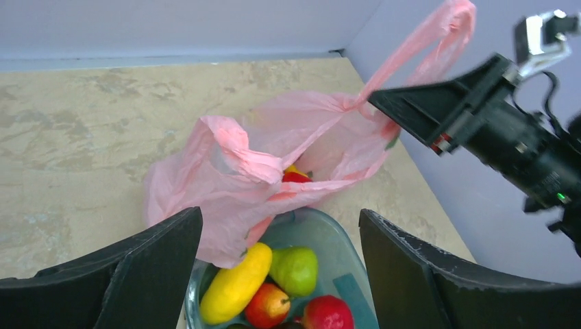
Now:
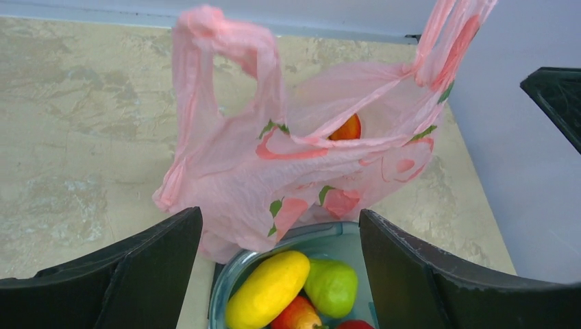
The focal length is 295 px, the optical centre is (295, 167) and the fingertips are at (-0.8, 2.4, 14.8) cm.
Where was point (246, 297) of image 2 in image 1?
[218, 288]
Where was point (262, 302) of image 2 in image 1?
[233, 290]
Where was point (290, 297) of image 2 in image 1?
[258, 283]
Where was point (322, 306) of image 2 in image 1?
[288, 286]
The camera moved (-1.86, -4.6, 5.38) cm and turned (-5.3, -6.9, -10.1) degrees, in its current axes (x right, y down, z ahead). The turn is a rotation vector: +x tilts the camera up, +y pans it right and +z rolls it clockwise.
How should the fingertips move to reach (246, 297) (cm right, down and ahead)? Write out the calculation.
Same point in image 1: (218, 288)
Lens distortion: small
Corrected for the turn = (218, 288) rotated by (5.3, 6.9, 10.1) degrees = (240, 243)
Shift in y = 243 − 297 = -54 px
Pixels from centre = 243 − 167 = 76 px
Depth = (focal length × move down − pixels from centre × move ahead) / shift = (295 × (-4.6) − 76 × 5.38) / (-54) = (-1357 − 408.88) / (-54) = -1765.88 / (-54) = 32.7 cm
Right of the camera = (x − centre x) × depth / focal length = (246 − 295) × 32.7 / 295 = -5.4 cm
Down from the camera = (y − centre y) × depth / focal length = (297 − 167) × 32.7 / 295 = 14.4 cm
From the fingertips = (right, down, depth) − fingertips = (-5.4, 14.4, 32.7) − (-0.8, 2.4, 14.8) = (-4.6, 12.0, 17.9) cm
Would closing now pinch that exact spot? no
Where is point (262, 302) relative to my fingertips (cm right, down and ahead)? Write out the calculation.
Same point in image 1: (233, 290)
Lens distortion: small
Corrected for the turn = (233, 290) rotated by (5.3, 6.9, 10.1) degrees = (253, 248)
Shift in y = 248 − 302 = -54 px
Pixels from centre = 248 − 167 = 81 px
Depth = (focal length × move down − pixels from centre × move ahead) / shift = (295 × (-4.6) − 81 × 5.38) / (-54) = (-1357 − 435.78) / (-54) = -1792.78 / (-54) = 33.2 cm
Right of the camera ≈ -3.7 cm
Down from the camera ≈ 15.4 cm
From the fingertips = (right, down, depth) − fingertips = (-3.7, 15.4, 33.2) − (-0.8, 2.4, 14.8) = (-2.9, 13.0, 18.4) cm
Would closing now pinch that exact spot? no
